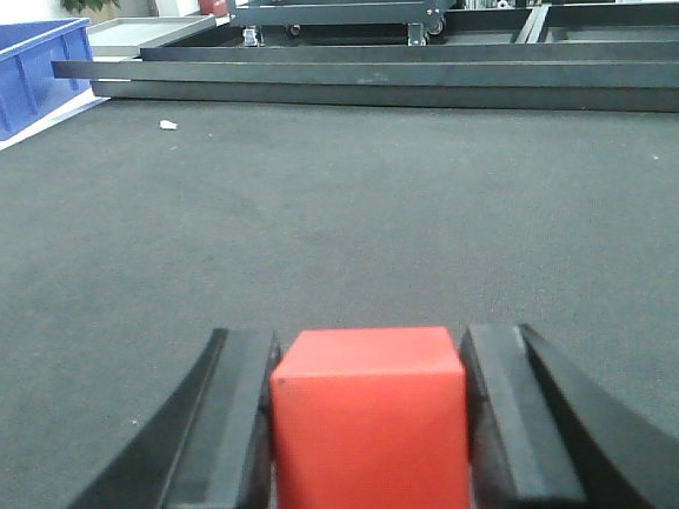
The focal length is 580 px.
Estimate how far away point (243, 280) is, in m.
0.610
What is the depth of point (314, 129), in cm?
97.5
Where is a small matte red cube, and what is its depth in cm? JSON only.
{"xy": [370, 416], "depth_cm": 9.7}
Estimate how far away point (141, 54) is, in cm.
135.4
